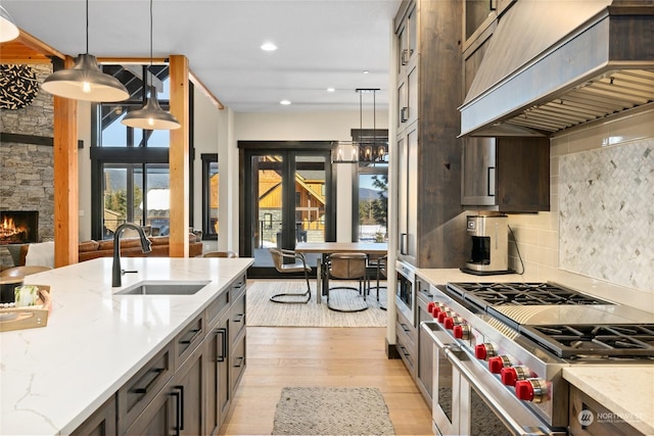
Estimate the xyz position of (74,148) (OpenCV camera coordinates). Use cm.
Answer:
(-292, -80, 470)

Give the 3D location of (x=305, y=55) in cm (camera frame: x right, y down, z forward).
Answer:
(-25, -187, 468)

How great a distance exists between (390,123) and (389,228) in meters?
0.97

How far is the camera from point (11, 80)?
783cm

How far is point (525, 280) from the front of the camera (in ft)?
7.89

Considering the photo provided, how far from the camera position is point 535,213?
2.44 m

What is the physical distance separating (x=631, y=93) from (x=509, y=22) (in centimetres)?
67

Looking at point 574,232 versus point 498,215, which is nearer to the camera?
point 574,232

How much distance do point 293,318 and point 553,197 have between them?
3.40 m

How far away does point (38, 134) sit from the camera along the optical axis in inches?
321

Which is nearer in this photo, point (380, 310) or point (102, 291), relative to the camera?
point (102, 291)

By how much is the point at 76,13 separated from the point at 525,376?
173 inches

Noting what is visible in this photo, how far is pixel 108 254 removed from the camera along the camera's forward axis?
5648mm

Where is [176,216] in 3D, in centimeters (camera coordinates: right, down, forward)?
(-169, -1, 457)

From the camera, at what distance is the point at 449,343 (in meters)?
1.97

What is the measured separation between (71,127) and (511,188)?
470cm

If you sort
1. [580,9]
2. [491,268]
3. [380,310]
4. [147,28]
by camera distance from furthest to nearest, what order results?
1. [380,310]
2. [147,28]
3. [491,268]
4. [580,9]

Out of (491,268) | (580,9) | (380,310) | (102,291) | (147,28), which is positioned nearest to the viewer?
(580,9)

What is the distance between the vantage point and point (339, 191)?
761 cm

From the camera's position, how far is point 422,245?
2.86 meters

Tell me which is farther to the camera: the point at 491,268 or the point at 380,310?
the point at 380,310

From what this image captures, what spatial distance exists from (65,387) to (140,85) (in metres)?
10.6

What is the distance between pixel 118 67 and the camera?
9570 mm
